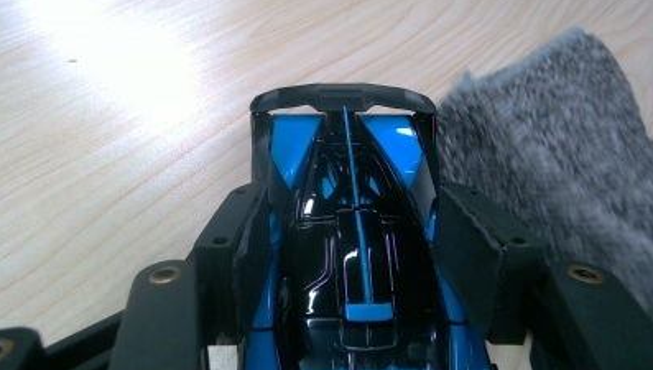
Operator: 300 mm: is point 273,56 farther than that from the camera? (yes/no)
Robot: No
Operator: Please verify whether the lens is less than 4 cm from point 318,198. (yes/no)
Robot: No
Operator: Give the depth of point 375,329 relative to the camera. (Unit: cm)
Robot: 7.3 cm
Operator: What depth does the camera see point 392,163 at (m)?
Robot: 0.103 m
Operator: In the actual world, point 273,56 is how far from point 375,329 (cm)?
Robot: 17.1 cm
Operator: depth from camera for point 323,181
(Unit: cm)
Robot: 9.6 cm
